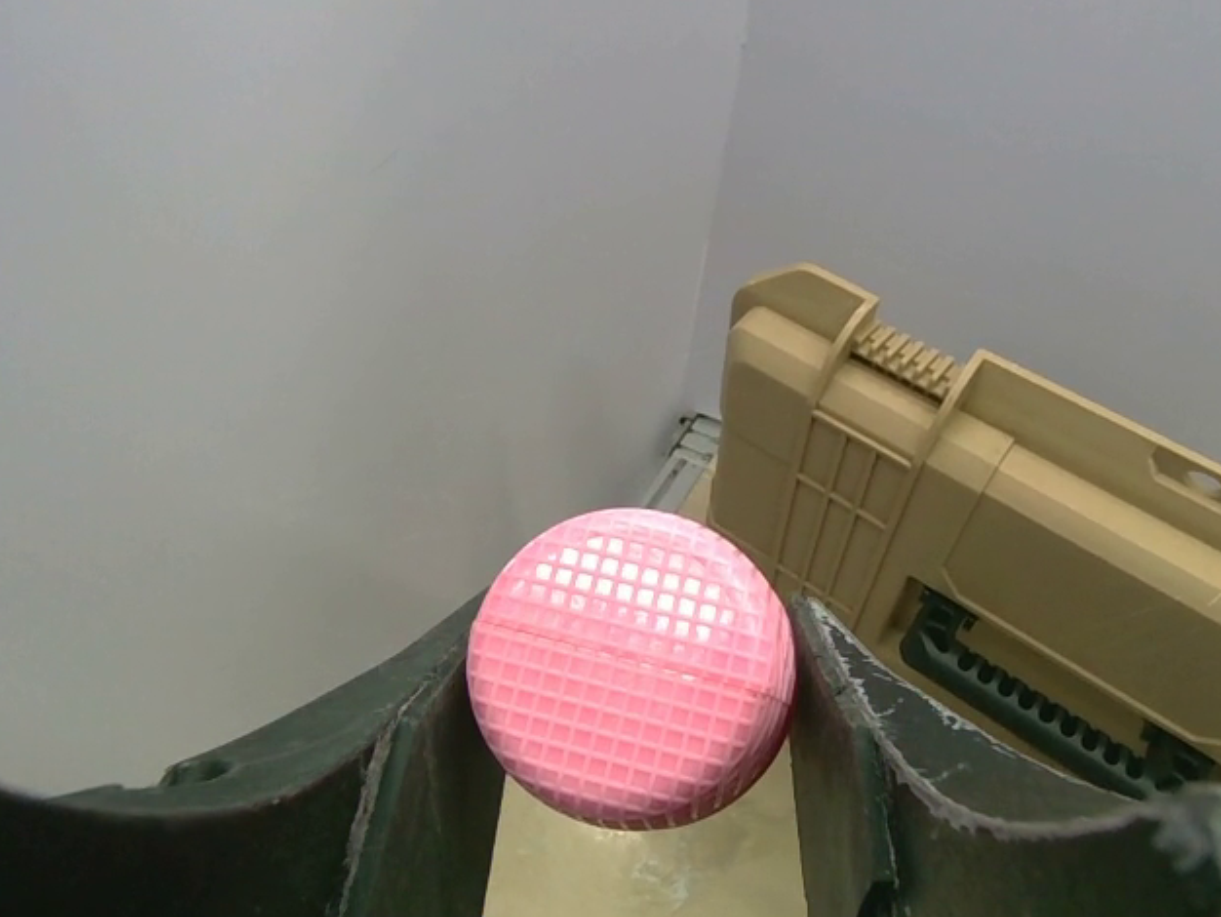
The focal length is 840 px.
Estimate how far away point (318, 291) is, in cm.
38.0
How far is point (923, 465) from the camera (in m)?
0.366
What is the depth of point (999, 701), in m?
0.367
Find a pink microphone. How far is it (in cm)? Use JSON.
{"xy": [630, 668], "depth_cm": 9.3}
